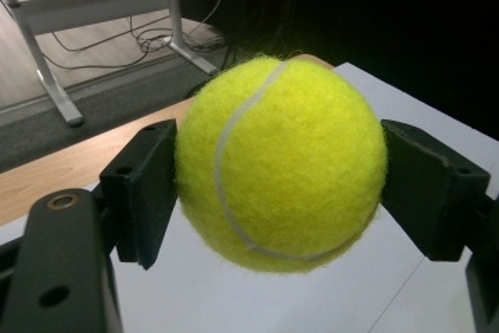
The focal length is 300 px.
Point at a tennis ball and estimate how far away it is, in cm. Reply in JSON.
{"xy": [280, 149], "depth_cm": 8.4}
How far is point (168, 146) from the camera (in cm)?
9.9
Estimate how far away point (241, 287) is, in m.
0.271
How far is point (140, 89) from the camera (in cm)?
164.9
